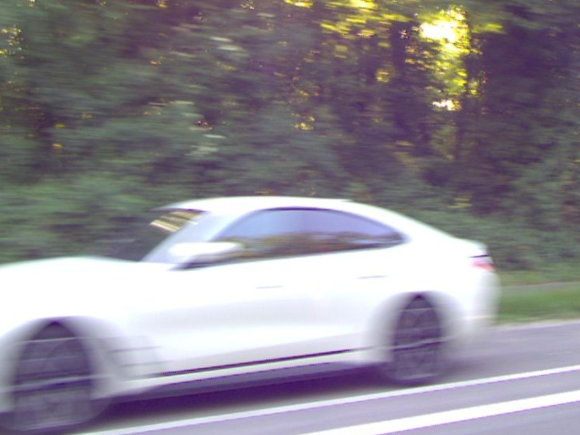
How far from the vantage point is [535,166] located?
1688cm

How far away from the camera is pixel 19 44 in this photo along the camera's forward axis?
1379 cm

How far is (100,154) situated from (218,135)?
2.69 metres

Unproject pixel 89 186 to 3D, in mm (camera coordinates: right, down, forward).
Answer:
(-2851, -437, 11891)

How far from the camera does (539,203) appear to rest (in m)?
16.7

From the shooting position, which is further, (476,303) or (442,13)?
(442,13)

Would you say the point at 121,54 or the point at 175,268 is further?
the point at 121,54

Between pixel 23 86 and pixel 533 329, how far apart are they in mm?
10569

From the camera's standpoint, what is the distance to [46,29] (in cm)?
1453

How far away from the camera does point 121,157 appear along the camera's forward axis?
12824 mm

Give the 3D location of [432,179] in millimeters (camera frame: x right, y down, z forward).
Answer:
(3431, -890, 19861)

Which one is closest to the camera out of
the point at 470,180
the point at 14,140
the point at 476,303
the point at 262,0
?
the point at 476,303

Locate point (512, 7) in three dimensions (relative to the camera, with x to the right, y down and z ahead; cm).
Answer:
(483, -438, 1768)

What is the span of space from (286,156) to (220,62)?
2.44 m

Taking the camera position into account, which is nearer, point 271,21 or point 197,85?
point 197,85

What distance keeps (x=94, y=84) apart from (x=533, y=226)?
917cm

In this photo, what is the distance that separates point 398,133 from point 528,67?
4.62m

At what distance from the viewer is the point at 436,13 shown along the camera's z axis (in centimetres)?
1556

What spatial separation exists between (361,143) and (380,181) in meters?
1.16

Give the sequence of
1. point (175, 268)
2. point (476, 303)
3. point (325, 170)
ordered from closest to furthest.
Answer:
point (175, 268)
point (476, 303)
point (325, 170)

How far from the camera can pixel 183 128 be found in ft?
48.5

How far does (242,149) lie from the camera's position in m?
15.0

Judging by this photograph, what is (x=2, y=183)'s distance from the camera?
518 inches
